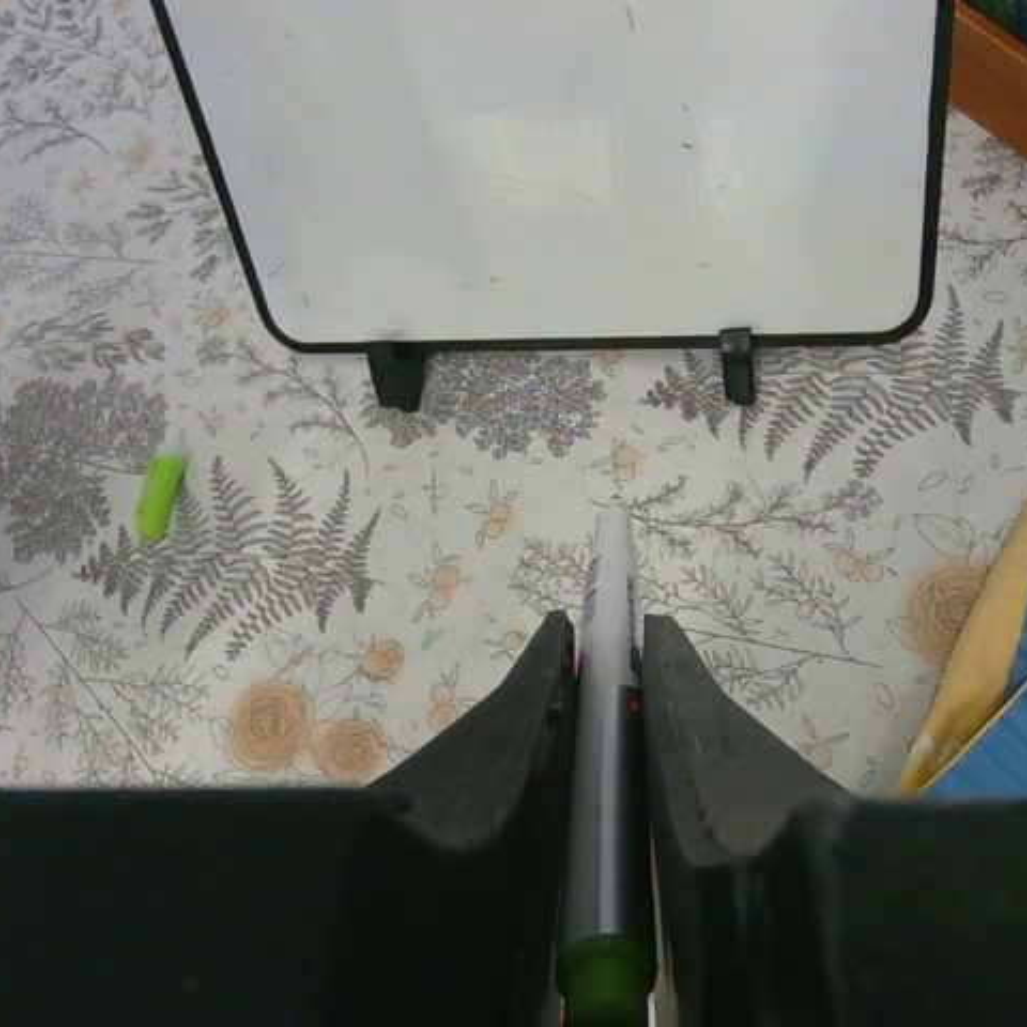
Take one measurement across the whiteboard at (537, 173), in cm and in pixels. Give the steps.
Actual span ≈ 29.5 cm
Endpoints: (215, 173), (938, 173)
Span in the image = 938 − 215 = 723 px
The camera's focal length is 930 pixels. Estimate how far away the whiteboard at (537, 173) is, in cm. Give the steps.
Depth = focal length × actual span ÷ span in the image = 930 × 29.5 ÷ 723 = 37.9 cm
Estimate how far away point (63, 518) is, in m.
0.458
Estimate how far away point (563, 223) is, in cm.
37.2
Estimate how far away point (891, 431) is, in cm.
38.8
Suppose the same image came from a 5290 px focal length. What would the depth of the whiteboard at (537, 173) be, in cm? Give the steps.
Depth = focal length × actual span ÷ span in the image = 5290 × 29.5 ÷ 723 = 215.8 cm
